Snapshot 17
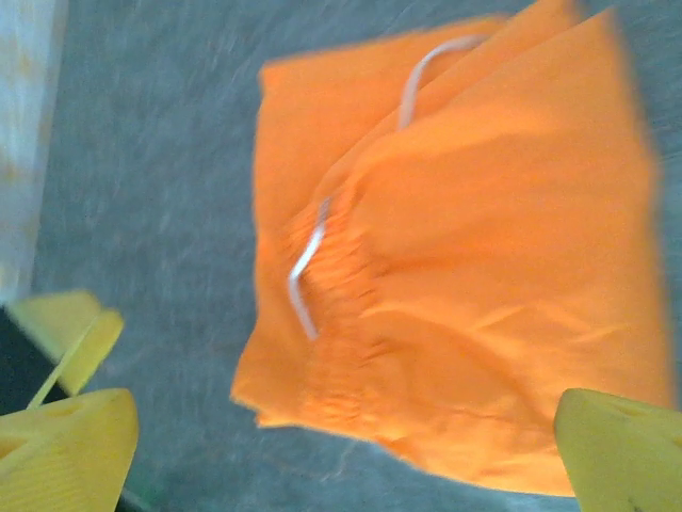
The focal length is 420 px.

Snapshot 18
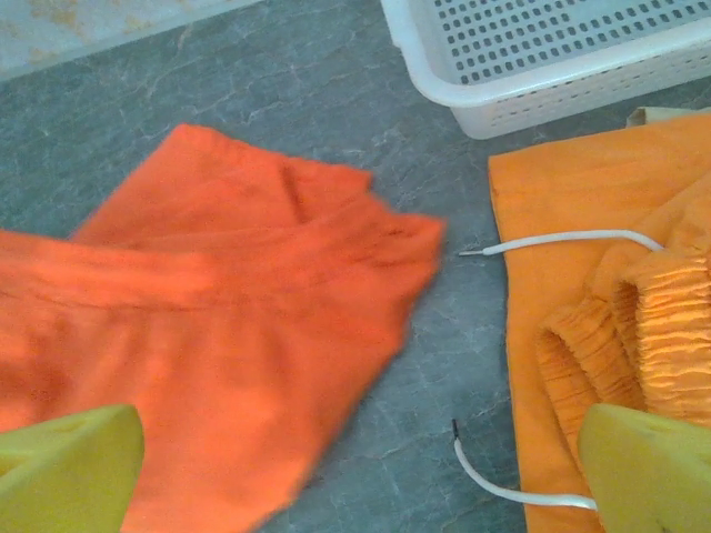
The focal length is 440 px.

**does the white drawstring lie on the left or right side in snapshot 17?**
right

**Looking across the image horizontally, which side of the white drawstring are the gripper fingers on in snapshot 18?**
left

